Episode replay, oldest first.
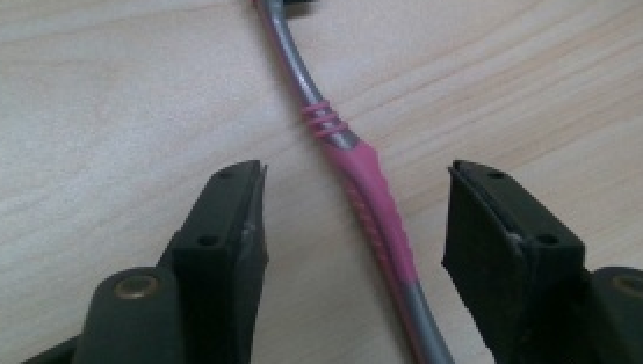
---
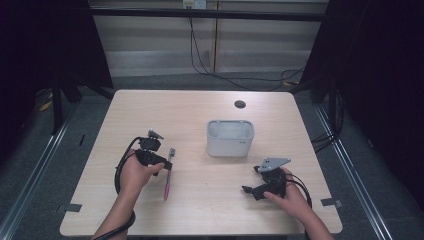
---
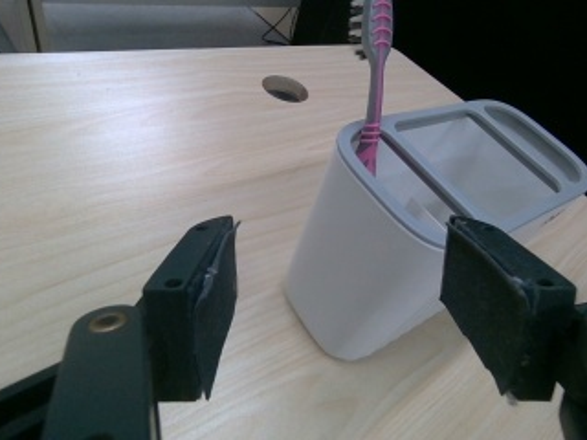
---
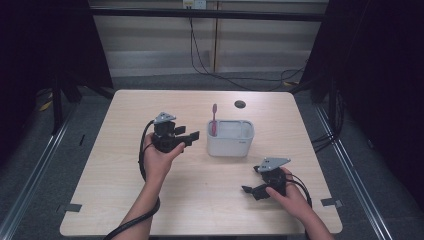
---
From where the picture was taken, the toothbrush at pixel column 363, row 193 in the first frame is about 0.127 metres away.
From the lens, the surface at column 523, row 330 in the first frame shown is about 0.075 metres away.
